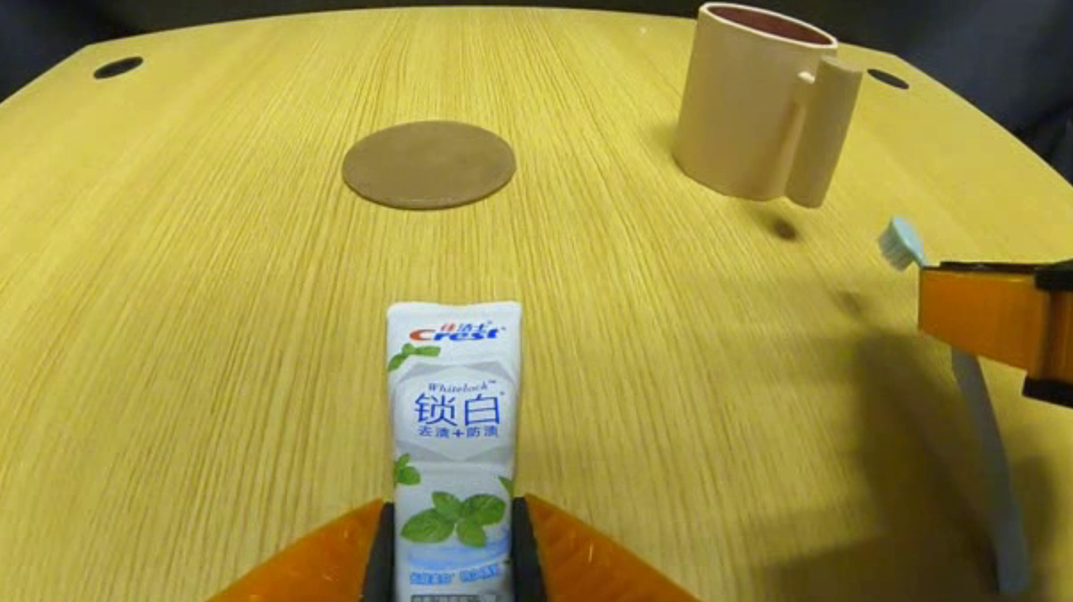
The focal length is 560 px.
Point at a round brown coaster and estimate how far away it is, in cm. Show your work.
Pixel: (428, 164)
Edges: (341, 166), (516, 166)
Size in pixels = 516 - 341 = 175 px
Actual size ~ 8.5 cm
Depth = focal length * actual size / size in pixels = 560 * 8.5 / 175 = 27.2 cm
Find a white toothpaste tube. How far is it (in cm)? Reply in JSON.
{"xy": [450, 463], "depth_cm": 12.9}
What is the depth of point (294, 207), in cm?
24.4
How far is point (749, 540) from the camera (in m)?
0.131
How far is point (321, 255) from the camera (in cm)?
22.0
